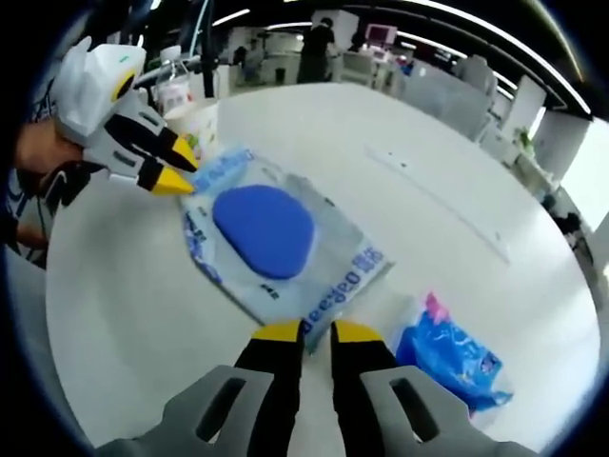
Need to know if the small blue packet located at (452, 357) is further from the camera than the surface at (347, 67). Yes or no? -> No.
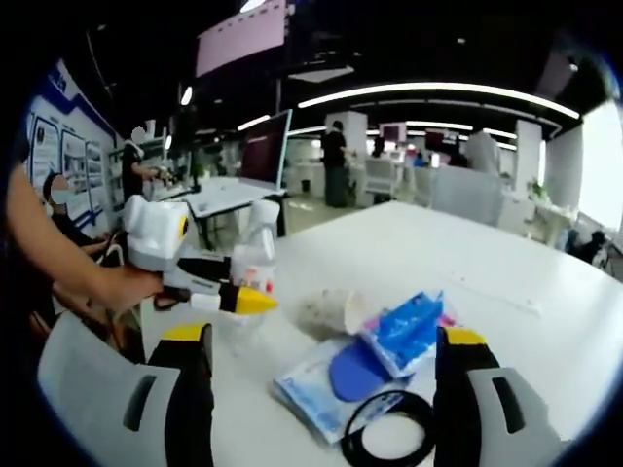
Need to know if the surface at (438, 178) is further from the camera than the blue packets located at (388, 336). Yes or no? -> Yes.
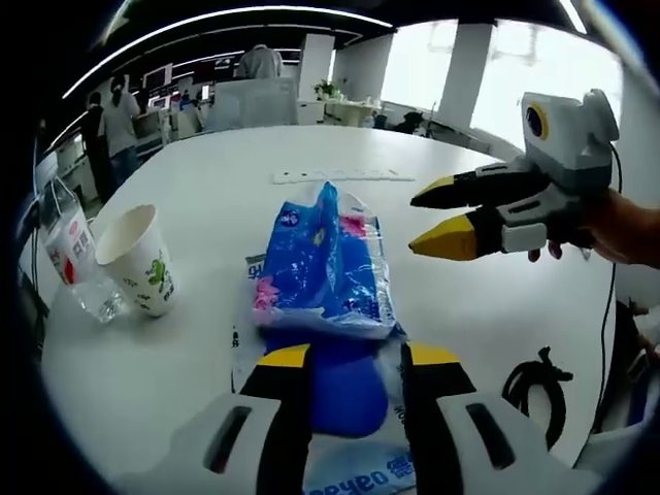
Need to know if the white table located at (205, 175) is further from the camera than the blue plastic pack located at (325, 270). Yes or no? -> Yes.
